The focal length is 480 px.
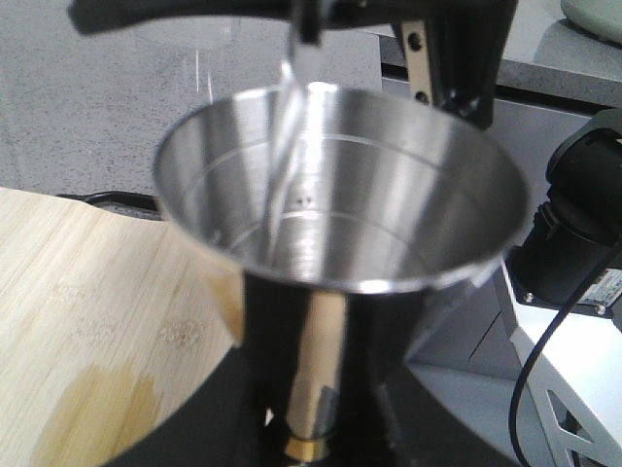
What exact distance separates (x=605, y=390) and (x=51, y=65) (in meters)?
0.59

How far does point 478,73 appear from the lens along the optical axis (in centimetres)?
12.0

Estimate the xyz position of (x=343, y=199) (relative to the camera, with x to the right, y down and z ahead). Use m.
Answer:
(0.008, -0.004, 0.118)

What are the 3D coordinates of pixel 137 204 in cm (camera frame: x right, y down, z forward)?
(-11.8, -0.6, 32.5)

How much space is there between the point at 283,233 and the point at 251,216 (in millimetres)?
14

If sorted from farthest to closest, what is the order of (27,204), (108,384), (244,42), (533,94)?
(533,94) → (244,42) → (27,204) → (108,384)

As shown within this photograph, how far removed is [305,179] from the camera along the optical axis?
0.12 m

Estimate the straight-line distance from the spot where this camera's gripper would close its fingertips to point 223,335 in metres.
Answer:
0.14

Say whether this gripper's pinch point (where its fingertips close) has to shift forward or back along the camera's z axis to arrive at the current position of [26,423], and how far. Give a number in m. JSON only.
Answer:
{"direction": "forward", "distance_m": 0.084}

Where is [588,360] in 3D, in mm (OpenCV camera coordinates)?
(256, 135, 448)

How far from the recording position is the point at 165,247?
288 millimetres

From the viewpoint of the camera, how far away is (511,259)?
1.609 feet

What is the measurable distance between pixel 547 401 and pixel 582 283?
12.6cm

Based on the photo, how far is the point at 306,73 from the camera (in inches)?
3.85

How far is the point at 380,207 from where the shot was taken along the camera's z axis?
115 millimetres

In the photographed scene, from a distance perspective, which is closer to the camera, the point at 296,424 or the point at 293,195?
the point at 296,424

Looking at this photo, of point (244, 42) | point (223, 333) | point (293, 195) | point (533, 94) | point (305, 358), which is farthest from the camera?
point (533, 94)

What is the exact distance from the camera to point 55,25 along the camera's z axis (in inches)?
21.01

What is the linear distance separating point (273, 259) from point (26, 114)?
364 mm

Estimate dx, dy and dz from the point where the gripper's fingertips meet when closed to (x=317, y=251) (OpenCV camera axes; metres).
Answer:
(0.002, -0.023, 0.012)

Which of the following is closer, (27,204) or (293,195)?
(293,195)

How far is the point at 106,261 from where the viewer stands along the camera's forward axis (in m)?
0.27

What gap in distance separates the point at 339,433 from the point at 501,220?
0.04 meters

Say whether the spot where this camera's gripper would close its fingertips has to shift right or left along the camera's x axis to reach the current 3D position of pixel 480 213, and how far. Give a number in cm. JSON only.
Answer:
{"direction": "right", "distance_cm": 3.3}

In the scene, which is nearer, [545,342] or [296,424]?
[296,424]

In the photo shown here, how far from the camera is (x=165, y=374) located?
0.23m

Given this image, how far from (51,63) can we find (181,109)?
0.468 feet
